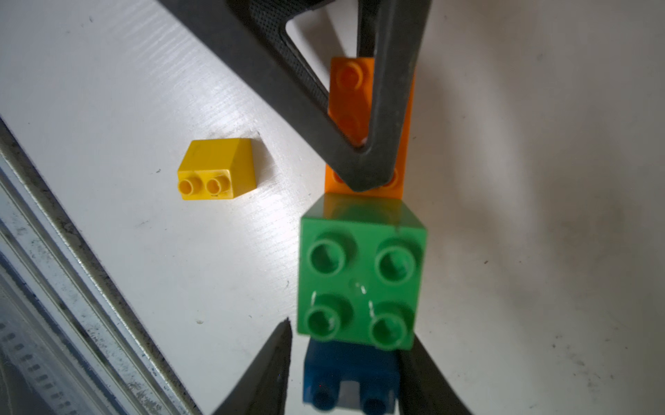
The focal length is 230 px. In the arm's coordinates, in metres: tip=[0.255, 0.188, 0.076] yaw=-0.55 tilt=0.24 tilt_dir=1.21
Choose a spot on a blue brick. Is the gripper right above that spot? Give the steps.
Blue brick: at (349, 377)
Where the gripper would land: (336, 337)
Error right in the image ≈ 0.005 m
Error up in the image ≈ 0.007 m (as if seen from straight overhead; perspective puts the point's pixel below the landing spot)
Image right, in the arm's axes = (cos(yaw), sin(yaw)) = (cos(-0.55), sin(-0.55)) = (0.853, -0.523)
Image up, in the arm's axes = (-sin(yaw), cos(yaw)) = (0.523, 0.853)
Move = error right · image right + error up · image up = 0.005 · (0.853, -0.523) + 0.007 · (0.523, 0.853) = (0.008, 0.003) m
New position = tip + move = (0.255, 0.188) + (0.008, 0.003) = (0.263, 0.191) m
Length of the move = √(0.008² + 0.003²) = 0.009 m
Lined up (within 0.02 m)? 0.009 < 0.02, so yes
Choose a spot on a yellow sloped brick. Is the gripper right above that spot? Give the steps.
Yellow sloped brick: at (215, 169)
Where the gripper would land: (336, 337)
Error right in the image ≈ -0.069 m
Error up in the image ≈ 0.060 m
Image right, in the arm's axes = (cos(yaw), sin(yaw)) = (cos(-0.55), sin(-0.55)) = (0.853, -0.523)
Image up, in the arm's axes = (-sin(yaw), cos(yaw)) = (0.523, 0.853)
Move = error right · image right + error up · image up = -0.069 · (0.853, -0.523) + 0.060 · (0.523, 0.853) = (-0.027, 0.087) m
New position = tip + move = (0.255, 0.188) + (-0.027, 0.087) = (0.228, 0.275) m
Length of the move = √((-0.027)² + 0.087²) = 0.091 m
Lined up (within 0.02 m)? 0.091 ≥ 0.02, so no
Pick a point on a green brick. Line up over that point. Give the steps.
Green brick: at (359, 280)
Where the gripper would land: (336, 337)
Error right in the image ≈ 0.007 m
Error up in the image ≈ 0.037 m
Image right, in the arm's axes = (cos(yaw), sin(yaw)) = (cos(-0.55), sin(-0.55)) = (0.853, -0.523)
Image up, in the arm's axes = (-sin(yaw), cos(yaw)) = (0.523, 0.853)
Move = error right · image right + error up · image up = 0.007 · (0.853, -0.523) + 0.037 · (0.523, 0.853) = (0.025, 0.028) m
New position = tip + move = (0.255, 0.188) + (0.025, 0.028) = (0.280, 0.216) m
Length of the move = √(0.025² + 0.028²) = 0.038 m
Lined up to begin with (within 0.02 m)? 0.038 ≥ 0.02, so no
